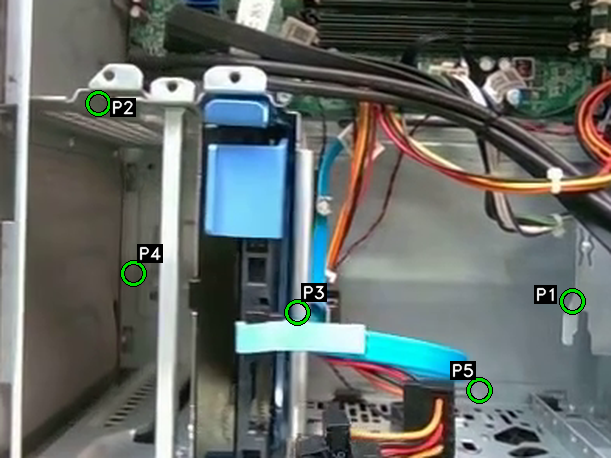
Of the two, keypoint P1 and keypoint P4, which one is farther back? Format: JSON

{"result": "keypoint P4"}

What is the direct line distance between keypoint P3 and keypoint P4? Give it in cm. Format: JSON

{"result_cm": 16.8}

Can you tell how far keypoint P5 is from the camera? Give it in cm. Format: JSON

{"result_cm": 32.9}

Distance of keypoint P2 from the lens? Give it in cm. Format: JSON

{"result_cm": 18.8}

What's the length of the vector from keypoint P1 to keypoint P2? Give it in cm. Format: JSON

{"result_cm": 21.1}

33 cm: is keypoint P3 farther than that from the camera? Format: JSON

{"result": false}

